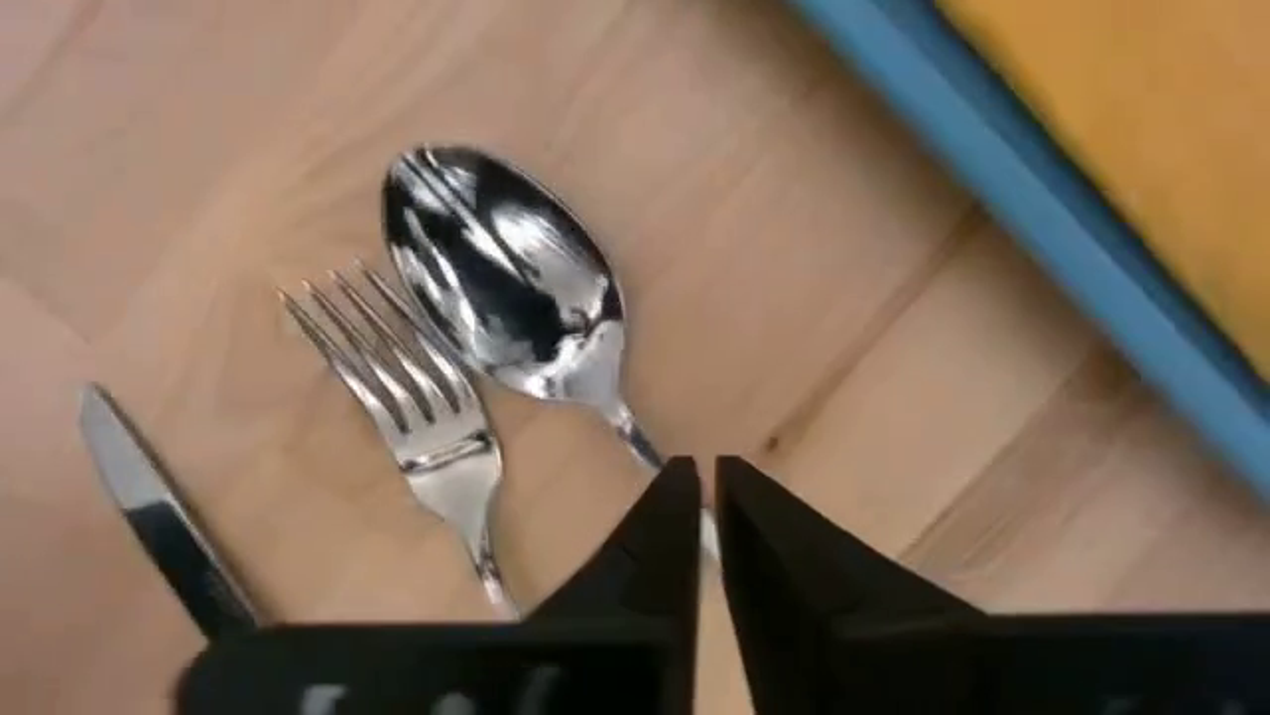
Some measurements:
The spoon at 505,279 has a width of 4.0 cm.
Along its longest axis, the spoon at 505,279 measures 7.6 cm.
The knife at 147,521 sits 16.5 cm from the camera.
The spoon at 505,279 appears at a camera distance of 14.9 cm.
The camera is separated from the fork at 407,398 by 16.4 cm.
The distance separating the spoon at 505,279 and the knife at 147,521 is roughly 11.5 cm.
